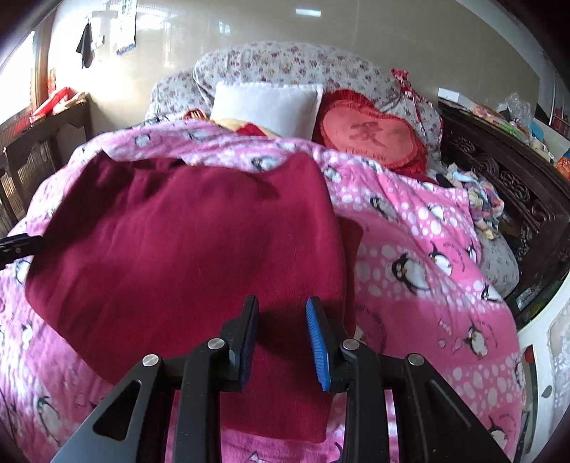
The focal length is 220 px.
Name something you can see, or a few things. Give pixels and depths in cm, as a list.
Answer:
- floral bolster (285, 64): 64.3 cm
- white pillow (265, 103): 62.6 cm
- red heart cushion (371, 134): 62.2 cm

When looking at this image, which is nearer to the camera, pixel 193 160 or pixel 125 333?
pixel 125 333

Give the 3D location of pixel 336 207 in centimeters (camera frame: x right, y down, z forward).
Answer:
(7.7, -5.3, 29.3)

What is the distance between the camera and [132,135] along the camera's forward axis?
0.34 m

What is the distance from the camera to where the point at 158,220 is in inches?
7.58

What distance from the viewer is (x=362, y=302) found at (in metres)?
0.19

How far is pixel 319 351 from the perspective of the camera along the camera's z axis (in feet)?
0.26

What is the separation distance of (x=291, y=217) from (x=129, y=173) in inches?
9.41

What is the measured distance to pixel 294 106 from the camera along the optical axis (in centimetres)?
63.4

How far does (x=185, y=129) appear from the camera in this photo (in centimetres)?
40.9

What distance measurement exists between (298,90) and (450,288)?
0.76m

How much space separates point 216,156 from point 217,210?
0.17m

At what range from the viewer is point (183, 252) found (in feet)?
0.55

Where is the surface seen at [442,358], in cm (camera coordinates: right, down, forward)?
(16.1, 11.3, 15.1)

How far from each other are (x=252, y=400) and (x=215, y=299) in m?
0.07

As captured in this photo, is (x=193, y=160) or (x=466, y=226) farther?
(x=466, y=226)

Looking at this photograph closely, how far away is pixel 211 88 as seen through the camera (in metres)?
0.71

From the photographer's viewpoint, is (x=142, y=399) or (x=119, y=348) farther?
(x=119, y=348)
